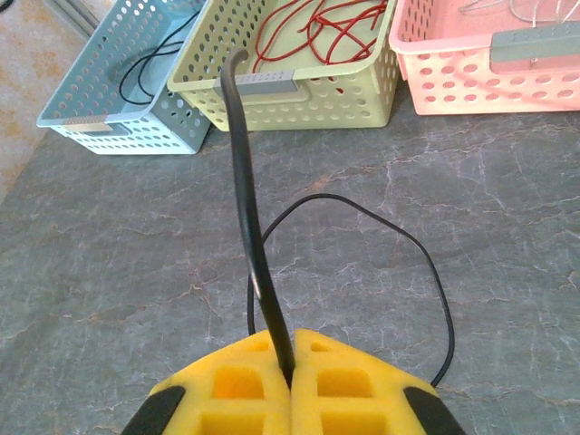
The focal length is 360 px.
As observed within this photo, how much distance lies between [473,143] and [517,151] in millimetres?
31

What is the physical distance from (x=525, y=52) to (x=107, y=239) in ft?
1.40

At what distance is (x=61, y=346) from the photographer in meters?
0.36

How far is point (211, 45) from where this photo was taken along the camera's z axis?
38.3 centimetres

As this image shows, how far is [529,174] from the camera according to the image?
0.25 m

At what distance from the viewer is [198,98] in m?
0.35

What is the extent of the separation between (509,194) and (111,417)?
1.203 ft

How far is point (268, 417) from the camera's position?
0.06 metres

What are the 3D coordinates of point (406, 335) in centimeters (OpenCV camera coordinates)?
(7.6, 8.1, 23.7)

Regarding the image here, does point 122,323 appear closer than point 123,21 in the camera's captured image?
Yes

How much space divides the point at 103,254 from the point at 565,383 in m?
0.42

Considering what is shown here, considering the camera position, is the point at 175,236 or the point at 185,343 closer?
the point at 185,343

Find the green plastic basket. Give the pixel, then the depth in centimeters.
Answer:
[298,99], 30.2 centimeters

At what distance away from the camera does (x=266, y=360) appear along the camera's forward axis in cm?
7.4

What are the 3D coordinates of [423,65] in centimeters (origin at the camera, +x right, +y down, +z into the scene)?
(9.2, -10.5, 24.9)

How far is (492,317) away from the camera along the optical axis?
22.1 centimetres

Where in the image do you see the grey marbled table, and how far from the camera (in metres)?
(136, 254), 0.379 metres

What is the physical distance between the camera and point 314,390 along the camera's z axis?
0.06 meters

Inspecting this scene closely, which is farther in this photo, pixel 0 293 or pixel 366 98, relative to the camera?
pixel 0 293
